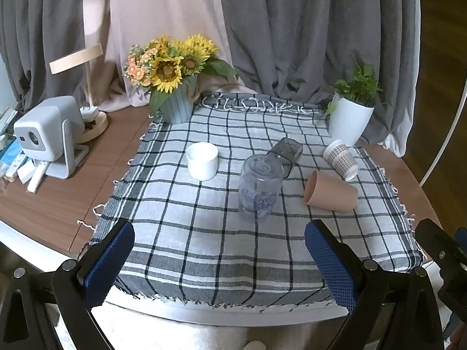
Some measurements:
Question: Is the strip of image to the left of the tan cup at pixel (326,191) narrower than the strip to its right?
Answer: no

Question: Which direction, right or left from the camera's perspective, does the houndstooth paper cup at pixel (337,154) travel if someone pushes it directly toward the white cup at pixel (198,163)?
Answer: left

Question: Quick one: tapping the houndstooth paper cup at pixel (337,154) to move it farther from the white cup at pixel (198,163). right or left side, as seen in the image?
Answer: left

